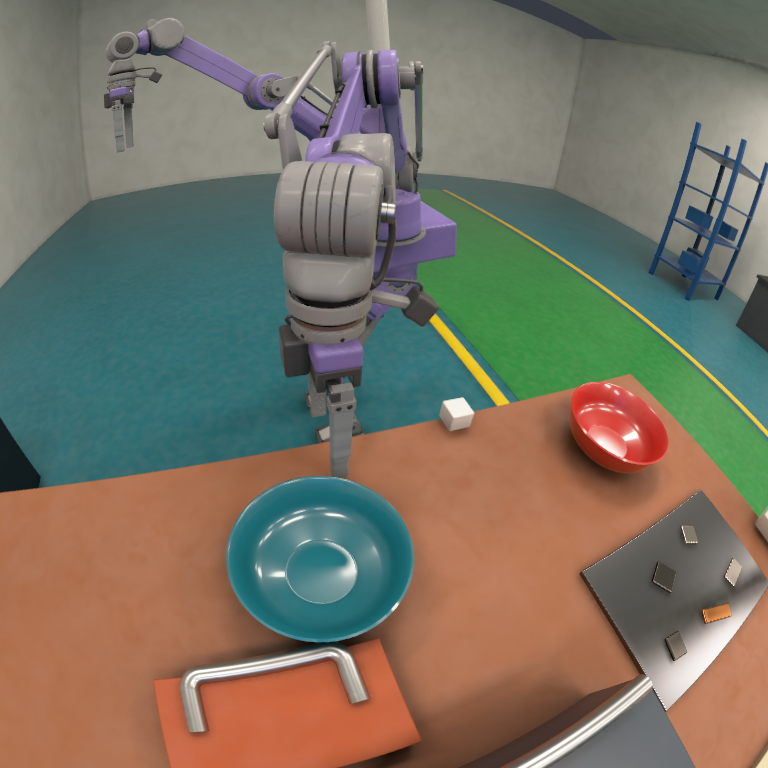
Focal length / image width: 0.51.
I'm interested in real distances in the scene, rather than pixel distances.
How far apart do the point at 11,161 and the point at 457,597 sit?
15.401 ft

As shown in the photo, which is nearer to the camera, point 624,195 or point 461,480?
point 461,480

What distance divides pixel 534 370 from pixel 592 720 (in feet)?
6.277

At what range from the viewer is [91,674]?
20.3cm

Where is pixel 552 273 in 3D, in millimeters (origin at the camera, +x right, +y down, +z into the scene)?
(1423, -933, 3037)

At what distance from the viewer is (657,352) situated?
2.259m

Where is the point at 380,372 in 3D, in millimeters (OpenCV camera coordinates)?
(-16, -52, 1799)

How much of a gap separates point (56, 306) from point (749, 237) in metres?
7.680

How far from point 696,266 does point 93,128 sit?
25.857 feet

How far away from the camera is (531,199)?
18.412ft

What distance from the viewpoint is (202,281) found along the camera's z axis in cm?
236.5

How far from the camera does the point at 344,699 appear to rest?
0.706 feet

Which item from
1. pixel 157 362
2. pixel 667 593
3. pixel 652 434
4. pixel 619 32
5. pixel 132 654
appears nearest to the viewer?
pixel 132 654

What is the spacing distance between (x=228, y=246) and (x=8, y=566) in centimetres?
302.8

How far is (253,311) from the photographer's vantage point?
6.935 feet

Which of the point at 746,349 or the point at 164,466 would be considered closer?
the point at 164,466

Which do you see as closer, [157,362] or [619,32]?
[157,362]

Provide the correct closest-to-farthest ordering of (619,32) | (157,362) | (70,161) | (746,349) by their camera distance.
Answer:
(157,362) < (746,349) < (70,161) < (619,32)

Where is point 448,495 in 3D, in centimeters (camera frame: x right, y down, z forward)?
(6.8, 11.7, 40.0)

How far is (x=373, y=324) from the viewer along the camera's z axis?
3.932 ft

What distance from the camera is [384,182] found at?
0.999ft

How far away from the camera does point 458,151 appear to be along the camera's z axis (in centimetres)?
599.5

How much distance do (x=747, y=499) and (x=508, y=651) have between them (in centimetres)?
203.0
